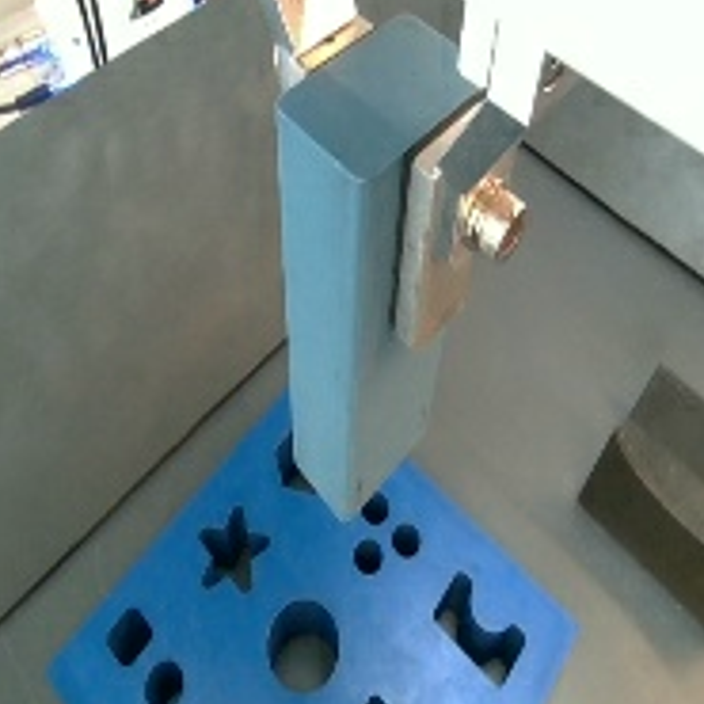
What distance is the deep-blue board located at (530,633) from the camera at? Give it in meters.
approx. 0.356 meters
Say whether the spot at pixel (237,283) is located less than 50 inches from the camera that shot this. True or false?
true
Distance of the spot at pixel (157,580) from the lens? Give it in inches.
approx. 14.4 inches
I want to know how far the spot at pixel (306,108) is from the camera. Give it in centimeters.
approx. 12.6 centimeters
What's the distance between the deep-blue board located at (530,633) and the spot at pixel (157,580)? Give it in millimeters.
approx. 230 millimeters
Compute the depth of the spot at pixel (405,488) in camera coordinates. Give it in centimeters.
approx. 40.0 centimeters
